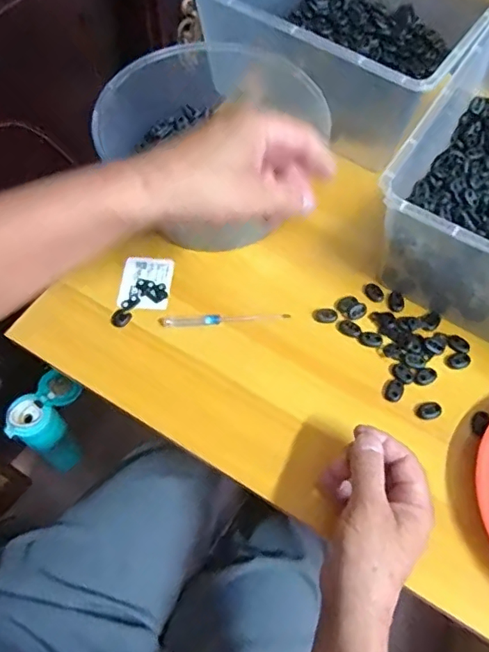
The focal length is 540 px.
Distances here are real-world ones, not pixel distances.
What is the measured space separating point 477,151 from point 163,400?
0.43m

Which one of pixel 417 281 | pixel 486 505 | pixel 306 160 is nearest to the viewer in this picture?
pixel 306 160

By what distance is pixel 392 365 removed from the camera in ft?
1.68

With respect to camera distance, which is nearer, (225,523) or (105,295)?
(105,295)

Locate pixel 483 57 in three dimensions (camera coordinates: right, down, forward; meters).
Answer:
(0.240, -0.270, 0.530)

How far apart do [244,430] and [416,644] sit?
441 mm

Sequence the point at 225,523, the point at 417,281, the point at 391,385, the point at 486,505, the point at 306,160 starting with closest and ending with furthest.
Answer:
the point at 306,160
the point at 486,505
the point at 391,385
the point at 417,281
the point at 225,523

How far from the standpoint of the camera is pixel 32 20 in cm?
49.0

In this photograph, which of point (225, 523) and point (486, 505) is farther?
point (225, 523)

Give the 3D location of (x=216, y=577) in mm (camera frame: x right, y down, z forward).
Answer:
(-28, 258, 566)

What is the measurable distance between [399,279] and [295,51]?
1.187 ft

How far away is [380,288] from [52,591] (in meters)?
0.41

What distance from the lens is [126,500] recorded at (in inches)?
21.87

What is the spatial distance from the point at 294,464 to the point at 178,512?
15.4 centimetres

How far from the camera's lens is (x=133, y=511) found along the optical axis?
552 millimetres

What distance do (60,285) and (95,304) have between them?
0.135ft

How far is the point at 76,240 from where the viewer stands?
1.078 feet

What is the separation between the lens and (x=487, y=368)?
1.686 feet

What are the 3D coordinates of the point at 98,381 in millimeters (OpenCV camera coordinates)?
(-136, 51, 512)

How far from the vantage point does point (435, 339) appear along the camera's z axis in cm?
52.5

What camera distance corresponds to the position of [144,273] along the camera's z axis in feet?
1.83

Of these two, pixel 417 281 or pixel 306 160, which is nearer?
pixel 306 160

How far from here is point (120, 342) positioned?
0.52 metres
